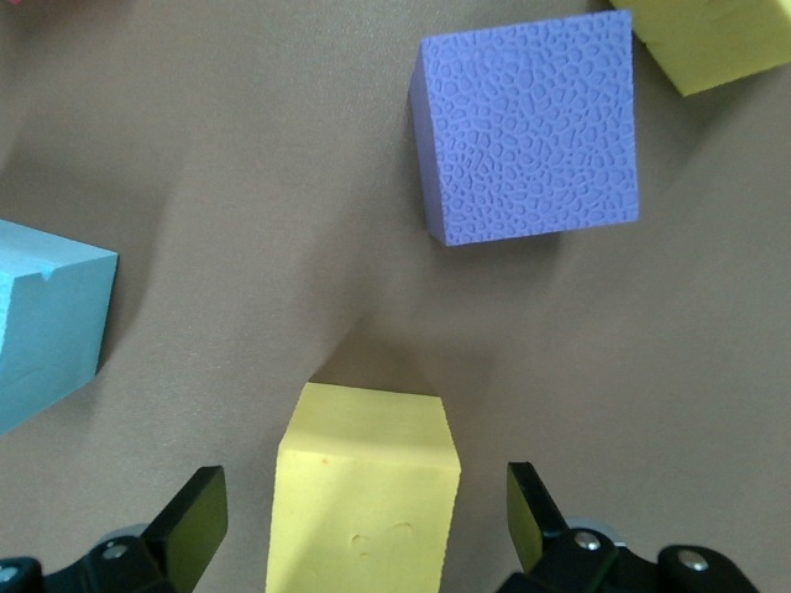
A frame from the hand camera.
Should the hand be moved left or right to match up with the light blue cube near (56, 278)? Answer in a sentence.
Aligning the TCP with the light blue cube near (56, 278) requires a shift to the left.

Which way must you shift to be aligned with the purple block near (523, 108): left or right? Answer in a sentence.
In this image, the purple block near (523, 108) sits on the gripper's right.

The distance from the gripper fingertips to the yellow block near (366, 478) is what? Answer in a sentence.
From the end effector fingertips to the yellow block near (366, 478) it is 9 mm.

